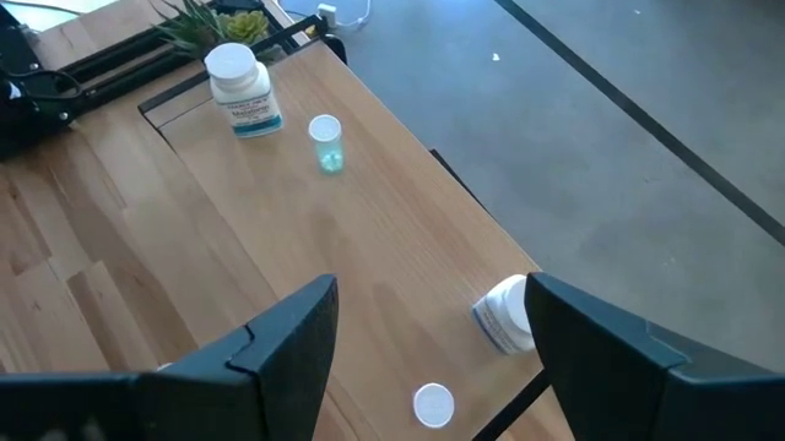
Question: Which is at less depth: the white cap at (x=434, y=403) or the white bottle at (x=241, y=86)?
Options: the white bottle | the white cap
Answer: the white cap

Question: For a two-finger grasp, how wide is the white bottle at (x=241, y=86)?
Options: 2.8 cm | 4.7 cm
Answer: 4.7 cm

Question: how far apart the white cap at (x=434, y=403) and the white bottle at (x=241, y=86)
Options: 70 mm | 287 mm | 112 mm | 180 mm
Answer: 287 mm

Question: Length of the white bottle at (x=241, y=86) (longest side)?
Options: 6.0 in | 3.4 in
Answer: 3.4 in

